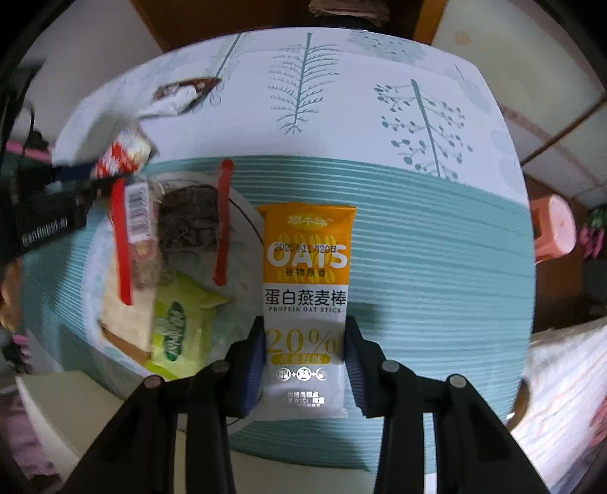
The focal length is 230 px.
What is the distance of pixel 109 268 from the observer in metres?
0.129

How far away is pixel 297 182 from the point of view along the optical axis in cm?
13.8

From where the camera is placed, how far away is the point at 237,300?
0.133m

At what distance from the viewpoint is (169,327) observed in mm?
117

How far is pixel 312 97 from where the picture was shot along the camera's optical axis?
145 millimetres

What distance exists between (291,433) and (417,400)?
0.105 metres

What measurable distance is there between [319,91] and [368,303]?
16.0 cm

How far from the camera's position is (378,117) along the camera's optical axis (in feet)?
0.461

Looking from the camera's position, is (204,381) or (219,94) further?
(219,94)

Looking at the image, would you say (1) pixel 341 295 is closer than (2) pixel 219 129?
Yes

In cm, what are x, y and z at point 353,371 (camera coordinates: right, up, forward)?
(2.1, -4.6, 8.9)

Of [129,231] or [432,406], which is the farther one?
[129,231]

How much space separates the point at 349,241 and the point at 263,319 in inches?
2.25

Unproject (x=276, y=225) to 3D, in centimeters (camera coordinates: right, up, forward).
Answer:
(-1.3, 1.7, 10.8)

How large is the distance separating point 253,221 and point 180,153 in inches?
3.51

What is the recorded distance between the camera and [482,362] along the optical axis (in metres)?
0.118

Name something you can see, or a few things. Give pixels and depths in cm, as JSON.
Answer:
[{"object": "slim oat stick", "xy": [306, 289], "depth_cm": 10.6}]

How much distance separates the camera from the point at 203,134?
0.486 ft
